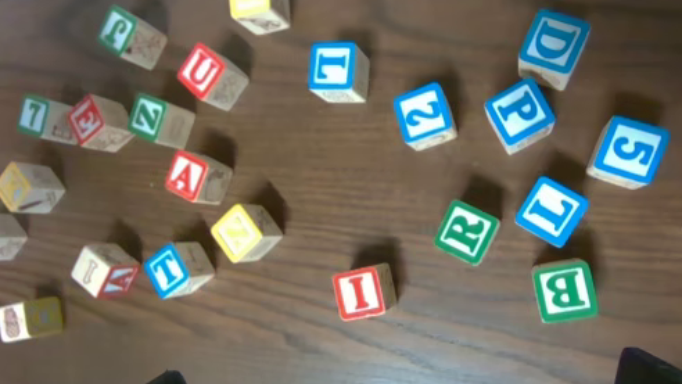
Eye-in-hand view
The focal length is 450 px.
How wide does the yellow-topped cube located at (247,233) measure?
3.9 cm
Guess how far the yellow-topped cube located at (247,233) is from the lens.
30.3 cm
